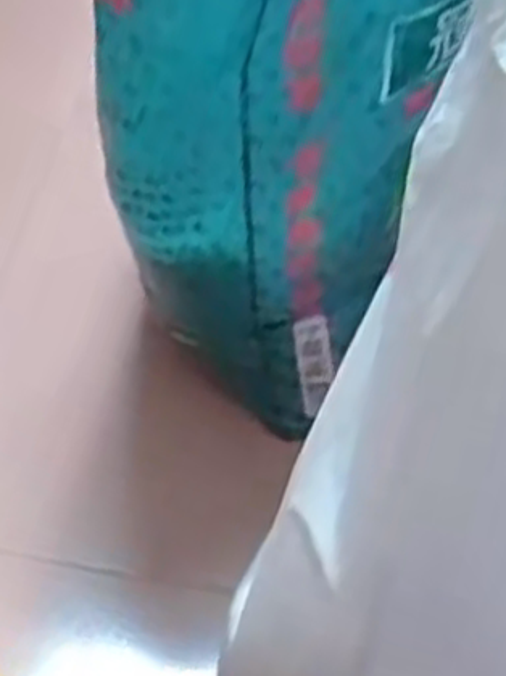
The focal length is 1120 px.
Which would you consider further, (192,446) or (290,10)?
(192,446)

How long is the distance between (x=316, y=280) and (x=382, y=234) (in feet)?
0.24

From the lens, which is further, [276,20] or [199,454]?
[199,454]

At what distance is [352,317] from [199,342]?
0.474 feet

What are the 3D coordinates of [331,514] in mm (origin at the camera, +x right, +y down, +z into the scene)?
(41, 92, 586)

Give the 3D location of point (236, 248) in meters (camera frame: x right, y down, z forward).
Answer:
(-0.015, -0.076, 0.959)

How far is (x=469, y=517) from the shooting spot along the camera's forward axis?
19.80 inches

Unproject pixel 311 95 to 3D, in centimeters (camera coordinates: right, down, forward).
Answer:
(4.6, -18.9, 88.1)

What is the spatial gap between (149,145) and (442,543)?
0.47 metres

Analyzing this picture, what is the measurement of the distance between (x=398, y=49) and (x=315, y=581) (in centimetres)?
45.2

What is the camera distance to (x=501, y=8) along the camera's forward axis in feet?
1.38

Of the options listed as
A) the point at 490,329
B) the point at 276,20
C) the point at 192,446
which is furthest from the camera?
the point at 192,446

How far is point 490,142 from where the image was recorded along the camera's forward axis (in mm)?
416

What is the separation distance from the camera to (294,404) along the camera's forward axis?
1.09 m

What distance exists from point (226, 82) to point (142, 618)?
1.649ft

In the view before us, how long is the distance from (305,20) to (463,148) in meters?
0.42

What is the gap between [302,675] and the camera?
2.148 ft

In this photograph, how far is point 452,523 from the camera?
50.8 cm

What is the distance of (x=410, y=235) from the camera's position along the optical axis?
1.580 ft

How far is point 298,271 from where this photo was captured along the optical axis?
3.269 feet

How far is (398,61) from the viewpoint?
0.88 metres

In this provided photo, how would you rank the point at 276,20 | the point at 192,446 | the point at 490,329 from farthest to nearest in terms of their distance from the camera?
1. the point at 192,446
2. the point at 276,20
3. the point at 490,329
